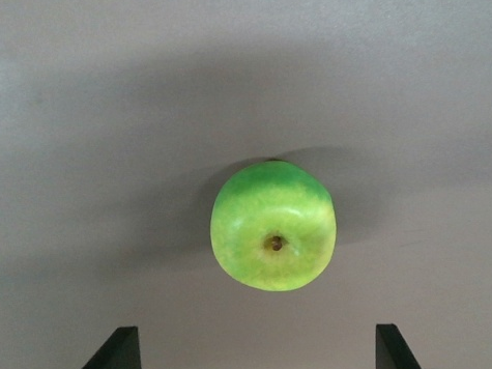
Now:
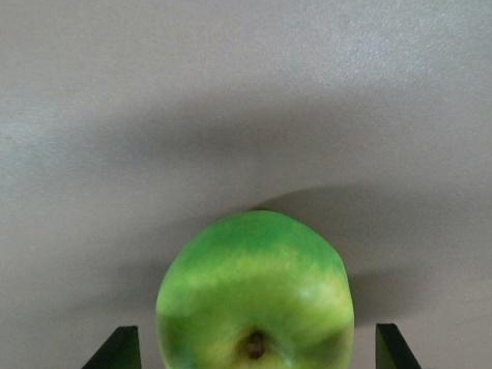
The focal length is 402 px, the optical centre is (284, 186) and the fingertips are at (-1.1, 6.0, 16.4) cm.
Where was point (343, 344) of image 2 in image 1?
[329, 245]
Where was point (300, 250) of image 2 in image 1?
[307, 186]
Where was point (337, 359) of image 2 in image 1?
[325, 253]
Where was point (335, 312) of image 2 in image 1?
[326, 224]
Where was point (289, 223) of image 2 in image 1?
[298, 170]
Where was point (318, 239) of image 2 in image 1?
[316, 181]
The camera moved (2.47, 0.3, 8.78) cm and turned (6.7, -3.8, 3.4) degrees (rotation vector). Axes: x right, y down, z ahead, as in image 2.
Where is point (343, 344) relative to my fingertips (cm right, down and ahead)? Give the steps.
Same point in image 1: (329, 245)
Lens distortion: small
Corrected for the turn = (329, 245) rotated by (-6.7, 3.8, -3.4) degrees = (363, 291)
Shift in y = 291 - 344 = -53 px
Pixels from centre = 291 - 186 = 105 px
Depth = (focal length · move down - pixels from centre · move ahead) / shift = (402 · 0.3 - 105 · 8.78) / (-53) = (120.6 - 921.9) / (-53) = -801.3 / (-53) = 15.1 cm
Right of the camera = (x - centre x) · depth / focal length = (343 - 284) · 15.1 / 402 = 2.2 cm
Down from the camera = (y - centre y) · depth / focal length = (344 - 186) · 15.1 / 402 = 5.9 cm
From the fingertips = (right, down, depth) - fingertips = (2.2, 5.9, 15.1) - (-1.1, 6.0, 16.4) = (3.3, -0.1, -1.3) cm
Between the fingers? maybe
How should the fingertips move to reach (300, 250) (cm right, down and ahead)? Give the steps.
Same point in image 1: (307, 186)
Lens distortion: small
Corrected for the turn = (307, 186) rotated by (-6.7, 3.8, -3.4) degrees = (336, 231)
Shift in x = 336 - 300 = 36 px
Pixels from centre = 336 - 284 = 52 px
Depth = (focal length · move right - pixels from centre · move ahead) / shift = (402 · 2.47 - 52 · 8.78) / 36 = (992.94 - 456.56) / 36 = 536.38 / 36 = 14.9 cm
Right of the camera = (x - centre x) · depth / focal length = (300 - 284) · 14.9 / 402 = 0.6 cm
Down from the camera = (y - centre y) · depth / focal length = (250 - 186) · 14.9 / 402 = 2.4 cm
From the fingertips = (right, down, depth) - fingertips = (0.6, 2.4, 14.9) - (-1.1, 6.0, 16.4) = (1.7, -3.6, -1.5) cm
Between the fingers? no
